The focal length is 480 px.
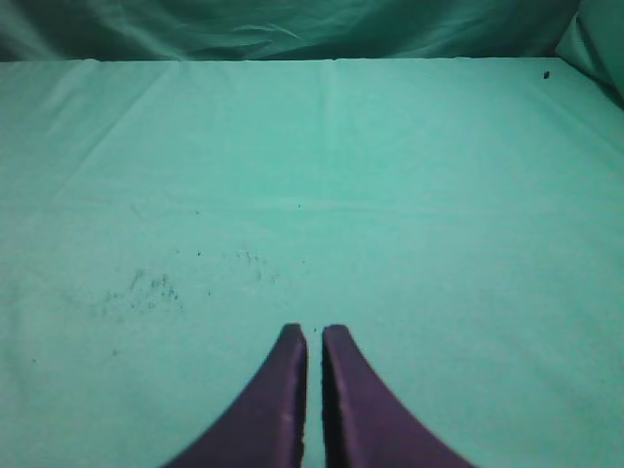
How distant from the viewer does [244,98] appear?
1.946ft

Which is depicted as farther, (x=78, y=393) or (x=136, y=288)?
(x=136, y=288)

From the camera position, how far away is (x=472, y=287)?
32.4cm

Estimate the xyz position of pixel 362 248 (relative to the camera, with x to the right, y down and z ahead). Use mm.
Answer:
(36, 23, 359)

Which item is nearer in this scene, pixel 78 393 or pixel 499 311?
pixel 78 393

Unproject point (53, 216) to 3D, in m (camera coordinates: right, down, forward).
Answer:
(-0.221, 0.000, 0.408)

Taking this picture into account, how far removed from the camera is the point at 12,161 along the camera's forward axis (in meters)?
0.49

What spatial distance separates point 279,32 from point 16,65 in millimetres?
412

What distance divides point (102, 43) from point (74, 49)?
5.1 cm

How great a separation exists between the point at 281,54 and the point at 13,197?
0.42m

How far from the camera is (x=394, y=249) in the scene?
14.04 inches

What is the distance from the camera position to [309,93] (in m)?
0.60

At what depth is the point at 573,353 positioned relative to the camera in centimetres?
27.9

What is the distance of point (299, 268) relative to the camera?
34.4 centimetres

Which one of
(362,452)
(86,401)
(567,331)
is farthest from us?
(567,331)

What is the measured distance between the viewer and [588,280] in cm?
32.6

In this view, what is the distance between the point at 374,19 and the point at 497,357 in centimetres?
53.6

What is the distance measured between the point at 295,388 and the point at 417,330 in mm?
224

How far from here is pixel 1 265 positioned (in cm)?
36.1

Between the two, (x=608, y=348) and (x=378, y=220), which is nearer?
(x=608, y=348)

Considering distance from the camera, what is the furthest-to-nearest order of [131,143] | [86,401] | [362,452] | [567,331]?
1. [131,143]
2. [567,331]
3. [86,401]
4. [362,452]

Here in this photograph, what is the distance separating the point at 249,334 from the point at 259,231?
0.10m

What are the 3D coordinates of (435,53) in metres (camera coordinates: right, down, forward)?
(0.175, -0.236, 0.694)
